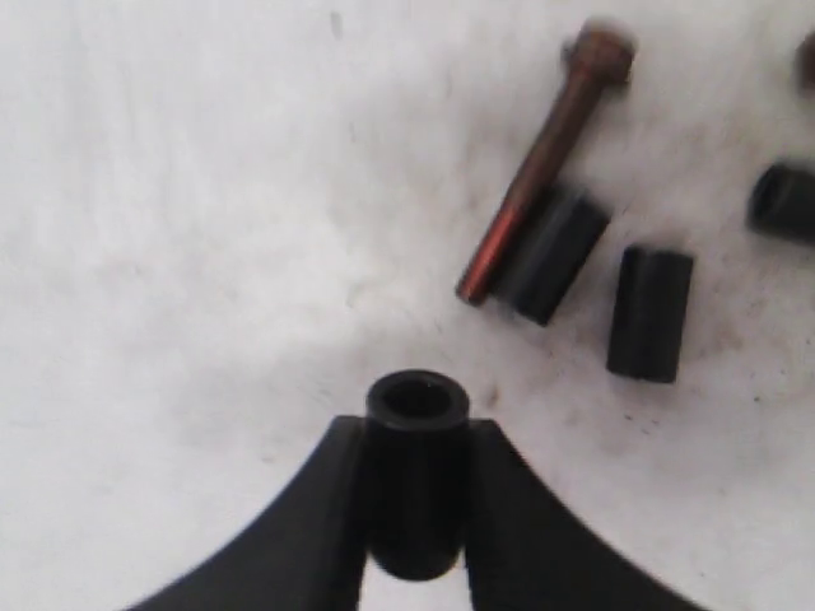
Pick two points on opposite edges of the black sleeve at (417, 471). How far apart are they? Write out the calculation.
True size: about 3.7 cm
Edge pixels: (417, 371), (417, 581)
Size in pixels = 581 - 371 = 210 px
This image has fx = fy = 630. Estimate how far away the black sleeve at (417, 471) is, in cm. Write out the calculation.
Distance = focal length * true size / size in pixels = 630 * 3.7 / 210 = 11.1 cm
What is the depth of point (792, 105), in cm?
18.2
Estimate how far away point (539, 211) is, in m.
0.183
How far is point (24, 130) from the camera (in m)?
0.209
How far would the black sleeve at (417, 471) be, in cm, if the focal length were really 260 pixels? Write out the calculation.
Distance = focal length * true size / size in pixels = 260 * 3.7 / 210 = 4.6 cm
